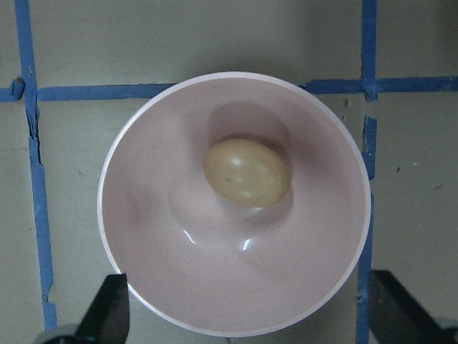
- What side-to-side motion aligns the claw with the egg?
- 0.7 cm to the right
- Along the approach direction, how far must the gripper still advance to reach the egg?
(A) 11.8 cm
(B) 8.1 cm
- B
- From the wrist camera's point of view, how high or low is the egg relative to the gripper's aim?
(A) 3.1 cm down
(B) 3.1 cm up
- B
